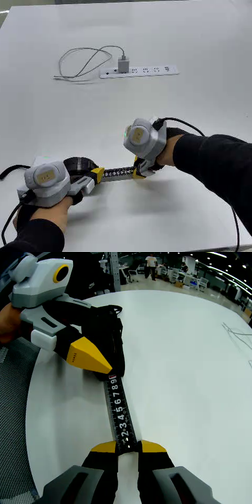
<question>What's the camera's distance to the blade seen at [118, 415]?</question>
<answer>about 11.3 cm</answer>
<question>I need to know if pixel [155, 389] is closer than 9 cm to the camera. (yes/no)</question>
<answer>no</answer>
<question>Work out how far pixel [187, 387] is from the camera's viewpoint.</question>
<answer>about 14.5 cm</answer>
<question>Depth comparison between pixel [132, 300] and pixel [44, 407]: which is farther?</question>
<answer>pixel [132, 300]</answer>
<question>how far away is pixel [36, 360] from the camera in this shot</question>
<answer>about 20.3 cm</answer>
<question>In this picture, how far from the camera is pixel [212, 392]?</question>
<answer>about 13.8 cm</answer>
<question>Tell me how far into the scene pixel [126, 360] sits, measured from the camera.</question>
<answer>about 17.2 cm</answer>
